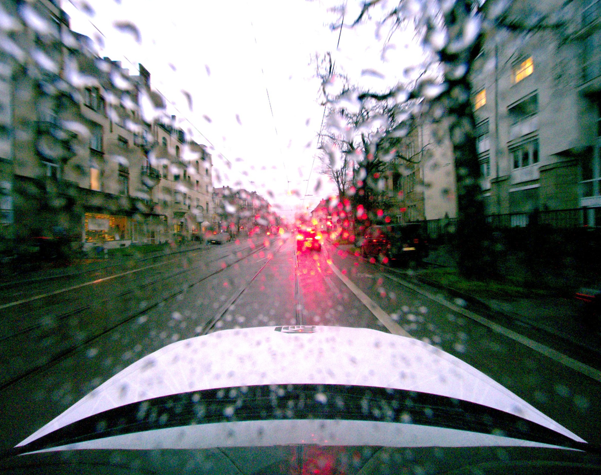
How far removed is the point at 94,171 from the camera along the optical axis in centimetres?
2323

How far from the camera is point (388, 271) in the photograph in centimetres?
1004

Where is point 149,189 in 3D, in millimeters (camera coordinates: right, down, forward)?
(-18051, -5638, 29399)

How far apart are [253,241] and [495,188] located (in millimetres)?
48814

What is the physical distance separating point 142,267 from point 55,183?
13183 mm

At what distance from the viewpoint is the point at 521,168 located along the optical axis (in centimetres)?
1723

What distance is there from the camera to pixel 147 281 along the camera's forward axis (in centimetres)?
804

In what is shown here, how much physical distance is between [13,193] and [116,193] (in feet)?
30.1

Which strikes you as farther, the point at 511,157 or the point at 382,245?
the point at 511,157

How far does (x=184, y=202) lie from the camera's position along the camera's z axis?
1445 inches

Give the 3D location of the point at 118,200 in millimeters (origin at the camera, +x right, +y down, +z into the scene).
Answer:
(-17617, -3539, 23867)

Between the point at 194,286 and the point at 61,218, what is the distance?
18.1 meters

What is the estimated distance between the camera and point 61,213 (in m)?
17.9

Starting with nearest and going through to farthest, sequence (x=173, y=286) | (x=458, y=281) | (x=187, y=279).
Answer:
(x=458, y=281)
(x=173, y=286)
(x=187, y=279)

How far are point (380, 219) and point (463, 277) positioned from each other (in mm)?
23230

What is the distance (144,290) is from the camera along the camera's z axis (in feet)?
22.2

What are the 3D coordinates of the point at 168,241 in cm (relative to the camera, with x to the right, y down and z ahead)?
(-1780, 56, 3350)

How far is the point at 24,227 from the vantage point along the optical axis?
15.3m

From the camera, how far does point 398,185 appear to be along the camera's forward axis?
37329mm

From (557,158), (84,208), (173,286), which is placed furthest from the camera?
(84,208)

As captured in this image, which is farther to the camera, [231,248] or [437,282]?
[231,248]

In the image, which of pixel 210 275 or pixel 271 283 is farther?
pixel 210 275

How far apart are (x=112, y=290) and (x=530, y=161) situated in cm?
2271
